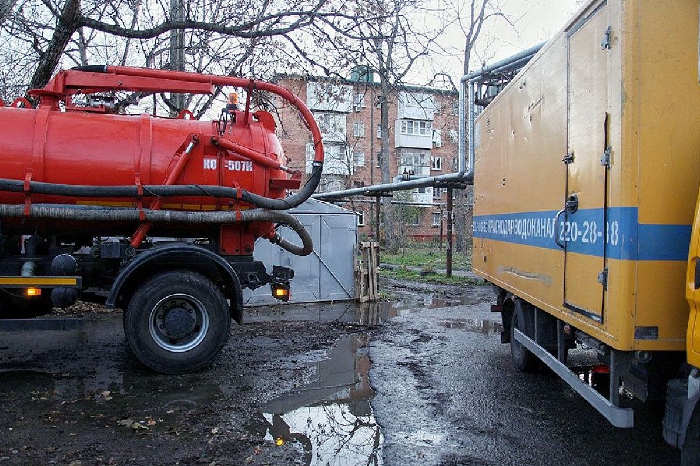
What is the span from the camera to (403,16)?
372 inches

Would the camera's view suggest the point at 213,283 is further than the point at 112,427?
Yes

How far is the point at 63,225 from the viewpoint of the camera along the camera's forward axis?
21.2 ft

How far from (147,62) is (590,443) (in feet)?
36.9

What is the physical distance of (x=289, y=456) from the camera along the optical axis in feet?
13.7

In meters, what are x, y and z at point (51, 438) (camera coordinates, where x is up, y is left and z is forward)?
(-1.68, 2.43, 4.46)

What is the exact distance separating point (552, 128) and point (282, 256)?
791 cm

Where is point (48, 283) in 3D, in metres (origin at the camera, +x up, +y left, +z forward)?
(-0.57, 3.36, 6.09)

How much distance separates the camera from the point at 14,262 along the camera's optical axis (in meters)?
6.33

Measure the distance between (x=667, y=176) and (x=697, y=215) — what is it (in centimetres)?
37

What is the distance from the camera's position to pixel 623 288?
133 inches

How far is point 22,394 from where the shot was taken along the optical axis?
5.55 metres

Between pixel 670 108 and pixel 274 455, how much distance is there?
3.66 meters

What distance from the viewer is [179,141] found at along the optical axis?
645cm

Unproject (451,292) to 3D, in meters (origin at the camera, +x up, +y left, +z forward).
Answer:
(-1.56, -2.66, 14.33)

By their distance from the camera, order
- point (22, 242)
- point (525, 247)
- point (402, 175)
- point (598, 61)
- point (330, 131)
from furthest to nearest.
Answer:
point (330, 131)
point (402, 175)
point (22, 242)
point (525, 247)
point (598, 61)

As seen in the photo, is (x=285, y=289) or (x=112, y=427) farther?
(x=285, y=289)

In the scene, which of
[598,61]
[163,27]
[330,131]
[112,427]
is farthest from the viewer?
[330,131]

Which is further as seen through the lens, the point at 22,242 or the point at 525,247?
the point at 22,242

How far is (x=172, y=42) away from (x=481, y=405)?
10820 mm

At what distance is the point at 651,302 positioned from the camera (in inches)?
133

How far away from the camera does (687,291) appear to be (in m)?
3.13

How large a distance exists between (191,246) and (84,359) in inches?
89.6
